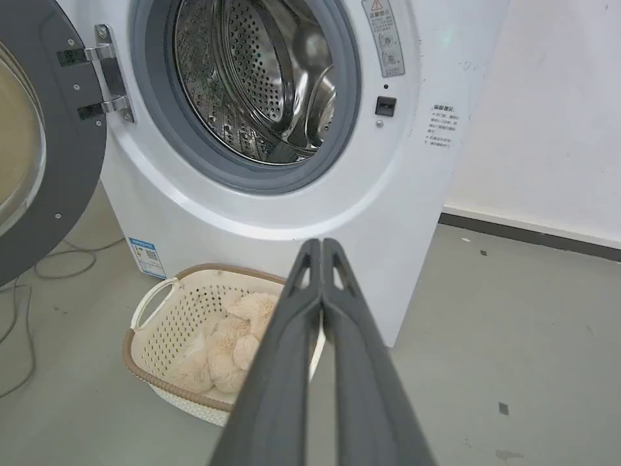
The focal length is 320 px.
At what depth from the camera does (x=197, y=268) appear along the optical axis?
61.4cm

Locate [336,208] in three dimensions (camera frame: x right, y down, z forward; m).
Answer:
(0.041, -0.038, 0.491)

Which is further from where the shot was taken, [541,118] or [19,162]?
[541,118]

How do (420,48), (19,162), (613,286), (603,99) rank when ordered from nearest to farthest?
(420,48) → (19,162) → (603,99) → (613,286)

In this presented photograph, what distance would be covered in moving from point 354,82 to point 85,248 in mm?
886

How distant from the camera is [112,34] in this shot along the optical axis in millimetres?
443

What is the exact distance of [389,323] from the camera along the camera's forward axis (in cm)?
58.7

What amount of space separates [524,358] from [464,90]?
0.606 meters

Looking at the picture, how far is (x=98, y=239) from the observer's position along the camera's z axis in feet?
3.035

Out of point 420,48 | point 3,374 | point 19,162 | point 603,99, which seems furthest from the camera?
point 603,99

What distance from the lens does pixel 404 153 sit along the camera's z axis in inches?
15.39

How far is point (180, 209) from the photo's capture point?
58.5 centimetres

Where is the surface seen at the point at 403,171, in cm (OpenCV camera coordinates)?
(11.9, -7.8, 40.4)

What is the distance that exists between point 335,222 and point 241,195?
0.169 metres

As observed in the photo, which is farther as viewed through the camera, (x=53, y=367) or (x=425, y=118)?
(x=53, y=367)

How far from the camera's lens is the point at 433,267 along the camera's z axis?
86.0 centimetres

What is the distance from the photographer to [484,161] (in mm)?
844

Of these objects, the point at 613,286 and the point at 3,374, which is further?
the point at 613,286

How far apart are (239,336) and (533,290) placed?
0.757m

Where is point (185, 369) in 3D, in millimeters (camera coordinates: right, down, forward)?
(-211, 233, 535)

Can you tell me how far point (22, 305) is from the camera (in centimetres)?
72.7

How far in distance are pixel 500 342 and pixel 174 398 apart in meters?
0.660

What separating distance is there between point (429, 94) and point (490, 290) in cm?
64.6
